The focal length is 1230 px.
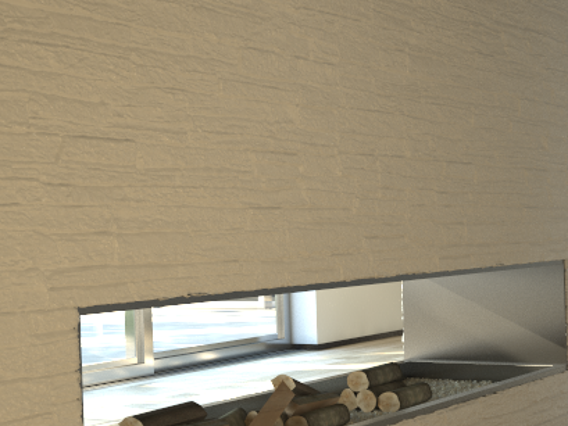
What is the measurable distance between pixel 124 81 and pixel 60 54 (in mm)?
181

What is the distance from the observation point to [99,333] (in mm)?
8512

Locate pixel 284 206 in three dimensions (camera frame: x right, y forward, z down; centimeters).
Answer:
(0, 297, -2)

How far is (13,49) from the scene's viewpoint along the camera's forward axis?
7.41 ft

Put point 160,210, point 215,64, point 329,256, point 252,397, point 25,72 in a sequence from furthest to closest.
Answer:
point 252,397, point 329,256, point 215,64, point 160,210, point 25,72

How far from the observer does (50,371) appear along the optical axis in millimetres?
2301

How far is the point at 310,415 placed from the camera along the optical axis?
3521 mm

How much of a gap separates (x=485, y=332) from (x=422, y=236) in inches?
48.9

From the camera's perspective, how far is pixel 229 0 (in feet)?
9.28

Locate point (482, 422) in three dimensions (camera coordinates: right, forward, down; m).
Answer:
(0.63, 3.88, 0.66)

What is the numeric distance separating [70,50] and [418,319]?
2.74 metres

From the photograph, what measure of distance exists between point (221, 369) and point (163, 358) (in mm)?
444

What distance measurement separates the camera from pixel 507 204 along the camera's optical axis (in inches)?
161

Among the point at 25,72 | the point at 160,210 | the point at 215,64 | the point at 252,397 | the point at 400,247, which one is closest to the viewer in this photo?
the point at 25,72

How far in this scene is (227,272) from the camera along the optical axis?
2.77 metres

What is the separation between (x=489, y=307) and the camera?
15.4 ft

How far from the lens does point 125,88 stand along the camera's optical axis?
2522mm

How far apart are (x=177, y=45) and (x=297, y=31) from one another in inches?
18.9

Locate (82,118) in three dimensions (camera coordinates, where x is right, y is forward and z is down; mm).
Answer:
(-390, 2403, -183)

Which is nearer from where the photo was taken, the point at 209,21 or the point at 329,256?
the point at 209,21

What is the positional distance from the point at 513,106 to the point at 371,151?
997mm

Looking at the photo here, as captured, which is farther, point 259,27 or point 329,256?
point 329,256

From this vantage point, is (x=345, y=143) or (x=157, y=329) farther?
(x=157, y=329)
